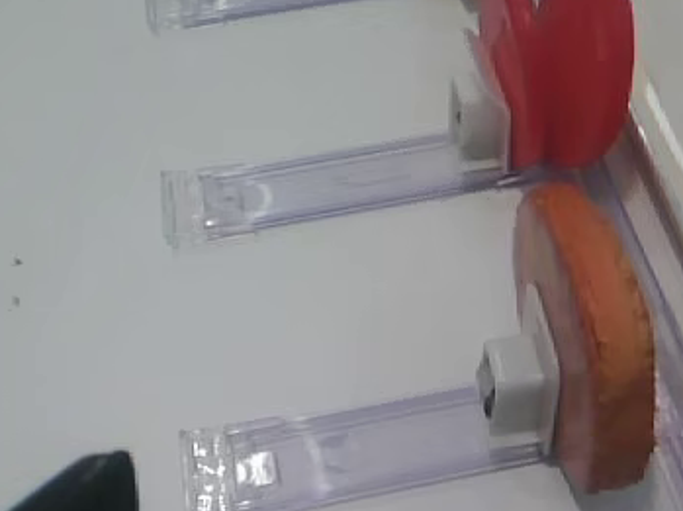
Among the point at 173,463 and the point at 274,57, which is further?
the point at 274,57

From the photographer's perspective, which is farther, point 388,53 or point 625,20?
point 388,53

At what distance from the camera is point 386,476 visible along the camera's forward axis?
0.335 m

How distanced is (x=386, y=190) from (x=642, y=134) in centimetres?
11.1

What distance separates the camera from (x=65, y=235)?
41.5 cm

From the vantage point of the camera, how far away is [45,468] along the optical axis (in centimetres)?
35.1

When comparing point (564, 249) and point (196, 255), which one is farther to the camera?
point (196, 255)

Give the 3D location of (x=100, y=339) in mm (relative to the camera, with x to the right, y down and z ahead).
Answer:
(-93, 33, 381)

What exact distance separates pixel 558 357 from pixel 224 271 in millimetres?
158

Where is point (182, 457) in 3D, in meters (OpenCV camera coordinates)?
(-0.056, 0.072, 0.348)

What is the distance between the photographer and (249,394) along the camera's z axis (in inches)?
14.18

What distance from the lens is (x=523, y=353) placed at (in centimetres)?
31.0

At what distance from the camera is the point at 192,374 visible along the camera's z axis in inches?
14.48

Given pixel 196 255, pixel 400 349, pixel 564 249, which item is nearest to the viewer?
pixel 564 249

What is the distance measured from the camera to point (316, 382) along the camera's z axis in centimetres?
36.1

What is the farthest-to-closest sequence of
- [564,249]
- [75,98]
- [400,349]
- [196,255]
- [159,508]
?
1. [75,98]
2. [196,255]
3. [400,349]
4. [159,508]
5. [564,249]

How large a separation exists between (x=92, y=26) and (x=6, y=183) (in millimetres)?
105

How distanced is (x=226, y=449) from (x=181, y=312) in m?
0.064

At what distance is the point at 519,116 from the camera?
14.60 inches

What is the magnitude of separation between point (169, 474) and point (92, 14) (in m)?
0.262

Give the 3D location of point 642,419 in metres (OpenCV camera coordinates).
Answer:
(0.084, 0.046, 0.262)

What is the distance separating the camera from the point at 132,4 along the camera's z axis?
503 millimetres

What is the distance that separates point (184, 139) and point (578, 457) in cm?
23.9
